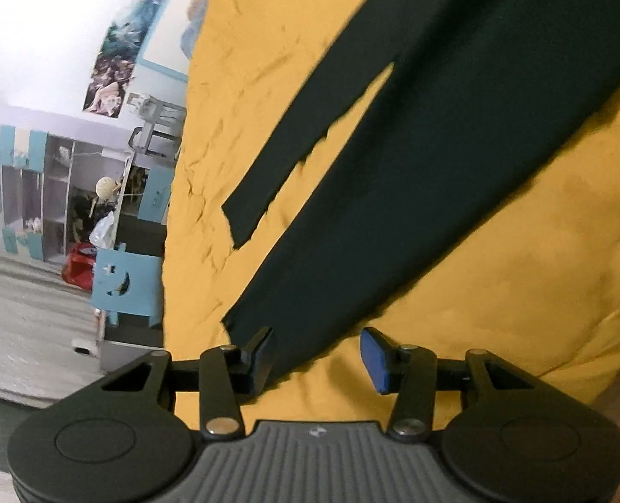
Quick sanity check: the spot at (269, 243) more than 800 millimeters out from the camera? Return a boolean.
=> false
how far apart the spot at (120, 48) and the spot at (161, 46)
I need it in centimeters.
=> about 28.4 centimeters
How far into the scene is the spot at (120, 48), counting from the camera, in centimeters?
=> about 142.2 centimeters
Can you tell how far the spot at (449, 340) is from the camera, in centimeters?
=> about 12.7 centimeters
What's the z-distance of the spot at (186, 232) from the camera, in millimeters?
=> about 579 millimeters
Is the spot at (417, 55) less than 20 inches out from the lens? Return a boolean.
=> true
